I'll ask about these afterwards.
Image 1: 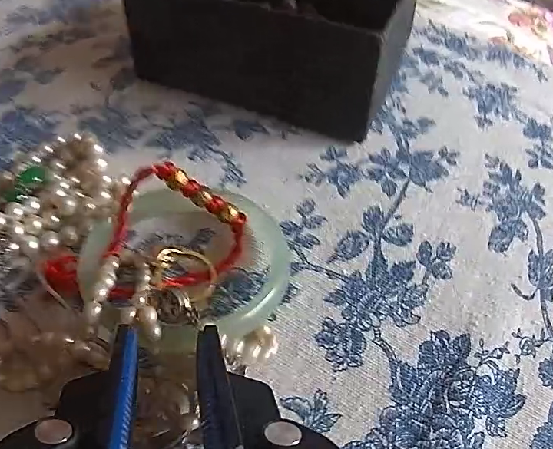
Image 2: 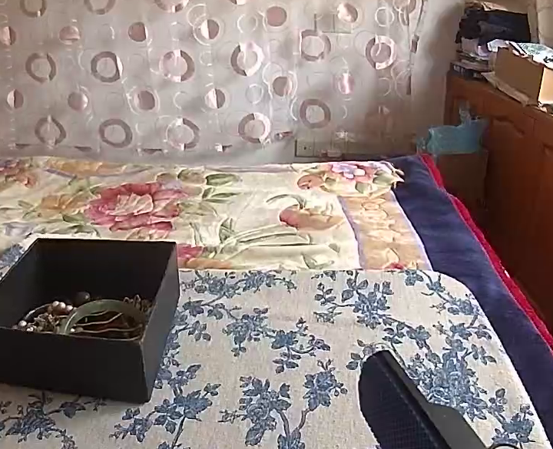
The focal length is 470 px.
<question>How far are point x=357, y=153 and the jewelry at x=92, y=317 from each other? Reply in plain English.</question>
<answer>The distance is about 2007 mm.</answer>
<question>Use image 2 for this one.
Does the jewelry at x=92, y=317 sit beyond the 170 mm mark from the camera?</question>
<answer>yes</answer>
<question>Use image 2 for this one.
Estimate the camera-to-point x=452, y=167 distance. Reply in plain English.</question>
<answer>About 1808 mm from the camera.</answer>
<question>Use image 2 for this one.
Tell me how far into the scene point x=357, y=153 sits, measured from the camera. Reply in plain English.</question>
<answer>I'd say 2230 mm.</answer>
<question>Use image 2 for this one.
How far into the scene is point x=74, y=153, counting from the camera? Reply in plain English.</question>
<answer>2148 mm from the camera.</answer>
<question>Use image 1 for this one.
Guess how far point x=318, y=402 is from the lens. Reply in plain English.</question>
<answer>138 mm.</answer>
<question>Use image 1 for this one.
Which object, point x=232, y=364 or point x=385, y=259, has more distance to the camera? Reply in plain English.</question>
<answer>Looks like point x=385, y=259.</answer>
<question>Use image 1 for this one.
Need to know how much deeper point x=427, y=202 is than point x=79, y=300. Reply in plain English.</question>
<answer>About 47 mm further away.</answer>
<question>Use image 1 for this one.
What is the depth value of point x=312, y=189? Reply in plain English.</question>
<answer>Maybe 196 mm.</answer>
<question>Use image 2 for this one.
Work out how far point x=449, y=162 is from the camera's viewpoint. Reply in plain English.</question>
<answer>I'd say 1799 mm.</answer>
